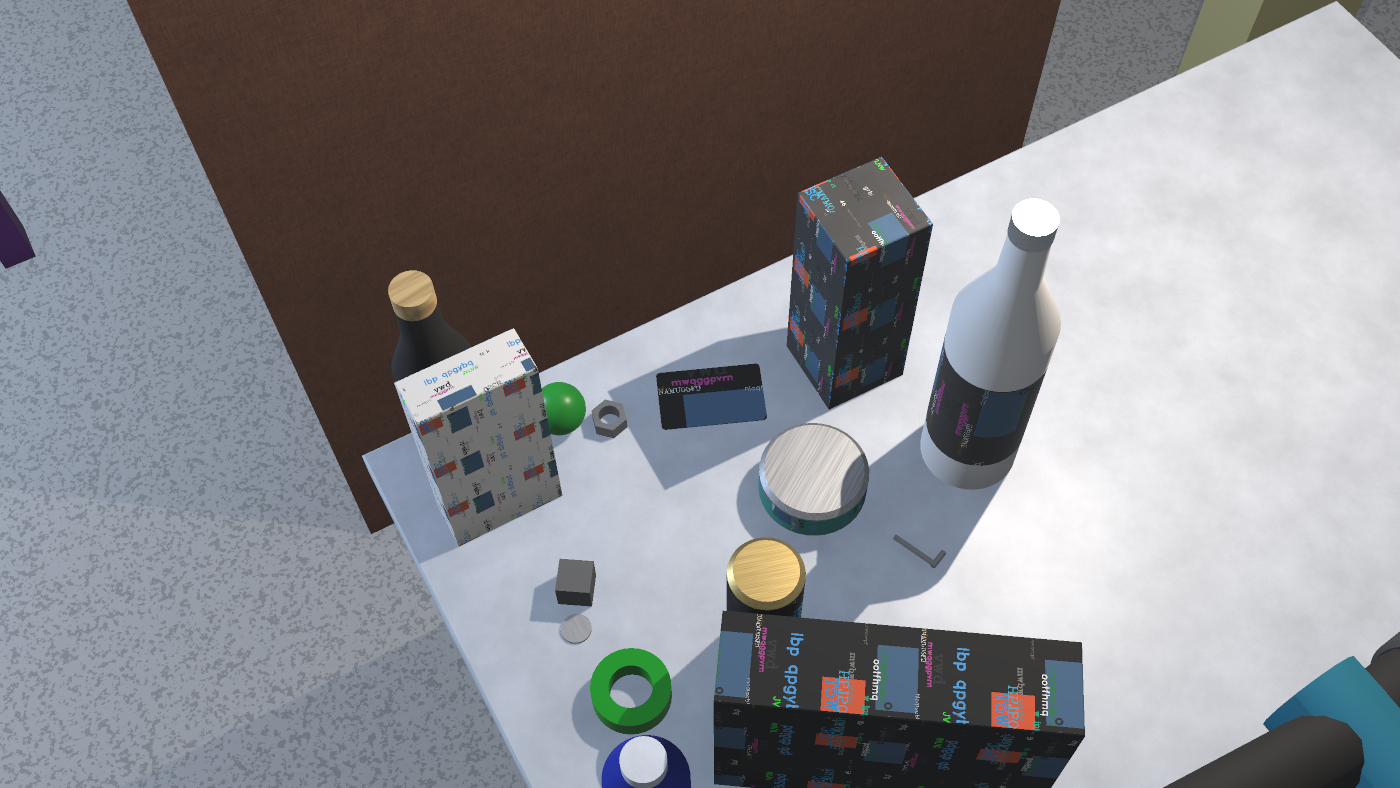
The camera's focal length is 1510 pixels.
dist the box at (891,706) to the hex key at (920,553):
0.25 m
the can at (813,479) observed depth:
1.16 m
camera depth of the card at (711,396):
1.23 m
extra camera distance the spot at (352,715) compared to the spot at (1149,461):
0.72 m
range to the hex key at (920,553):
1.16 m
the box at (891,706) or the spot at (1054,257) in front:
The box at (891,706)
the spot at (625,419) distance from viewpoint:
1.21 m
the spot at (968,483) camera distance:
1.18 m
